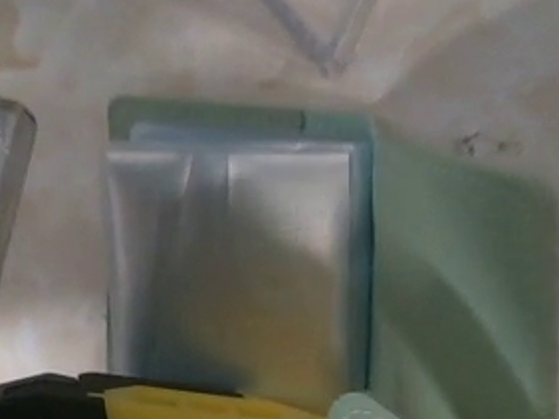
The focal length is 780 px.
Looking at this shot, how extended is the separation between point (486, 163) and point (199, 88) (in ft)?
0.259

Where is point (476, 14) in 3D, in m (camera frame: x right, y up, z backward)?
(0.042, 0.042, -0.171)

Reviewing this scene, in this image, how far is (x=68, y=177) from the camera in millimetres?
237

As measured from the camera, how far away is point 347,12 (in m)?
0.185

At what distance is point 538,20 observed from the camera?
0.165m

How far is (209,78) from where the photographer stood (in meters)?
0.207

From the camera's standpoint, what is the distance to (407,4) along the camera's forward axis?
0.178 metres

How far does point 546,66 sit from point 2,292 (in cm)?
18.5

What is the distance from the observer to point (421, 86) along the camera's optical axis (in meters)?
0.179

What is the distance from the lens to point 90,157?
9.09 inches

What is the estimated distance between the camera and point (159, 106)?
0.215m

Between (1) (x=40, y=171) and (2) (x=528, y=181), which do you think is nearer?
(2) (x=528, y=181)

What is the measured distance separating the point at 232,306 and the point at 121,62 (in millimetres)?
79

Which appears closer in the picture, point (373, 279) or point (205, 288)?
point (373, 279)

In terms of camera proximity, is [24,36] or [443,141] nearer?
[443,141]

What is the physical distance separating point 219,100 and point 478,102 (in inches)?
2.68

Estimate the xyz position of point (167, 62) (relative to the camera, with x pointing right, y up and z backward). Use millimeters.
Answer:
(-31, 40, -213)
